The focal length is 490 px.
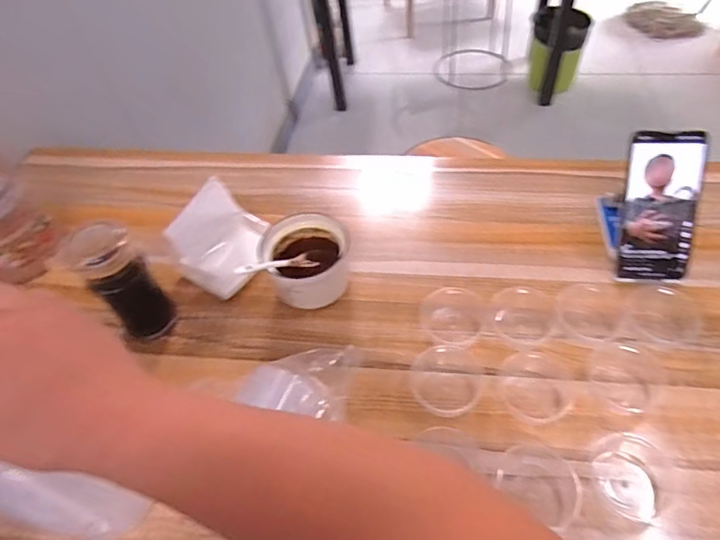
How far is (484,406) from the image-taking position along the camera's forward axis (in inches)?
18.52

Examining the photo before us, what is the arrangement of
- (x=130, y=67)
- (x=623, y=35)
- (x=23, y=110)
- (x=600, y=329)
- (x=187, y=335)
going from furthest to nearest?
(x=623, y=35)
(x=130, y=67)
(x=23, y=110)
(x=187, y=335)
(x=600, y=329)

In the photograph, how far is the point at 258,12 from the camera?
1.65 meters

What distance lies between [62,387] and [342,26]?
2171mm

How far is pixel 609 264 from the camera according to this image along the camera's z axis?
21.75 inches

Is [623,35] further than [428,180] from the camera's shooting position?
Yes

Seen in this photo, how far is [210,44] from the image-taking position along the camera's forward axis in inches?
58.77

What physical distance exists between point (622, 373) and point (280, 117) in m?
1.61

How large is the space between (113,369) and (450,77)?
2.11 meters

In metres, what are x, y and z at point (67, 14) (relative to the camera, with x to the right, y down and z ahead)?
(-0.582, -0.510, 1.036)

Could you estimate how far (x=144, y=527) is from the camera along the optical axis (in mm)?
439

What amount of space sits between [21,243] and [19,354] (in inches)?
17.21

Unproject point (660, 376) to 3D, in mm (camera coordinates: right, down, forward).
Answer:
(294, 104, 459)

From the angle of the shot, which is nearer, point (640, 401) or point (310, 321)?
point (640, 401)

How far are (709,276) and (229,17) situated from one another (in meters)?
1.50

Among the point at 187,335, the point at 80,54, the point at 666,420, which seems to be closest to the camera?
the point at 666,420

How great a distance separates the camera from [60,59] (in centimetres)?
103.5

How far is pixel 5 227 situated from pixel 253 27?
129.4 cm

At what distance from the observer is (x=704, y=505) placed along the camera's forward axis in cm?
39.0

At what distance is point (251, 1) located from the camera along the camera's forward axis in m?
1.61

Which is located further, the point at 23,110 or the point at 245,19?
the point at 245,19

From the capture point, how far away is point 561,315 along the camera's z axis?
0.51 metres

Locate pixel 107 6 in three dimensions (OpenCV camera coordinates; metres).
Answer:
(-0.554, -0.582, 1.137)
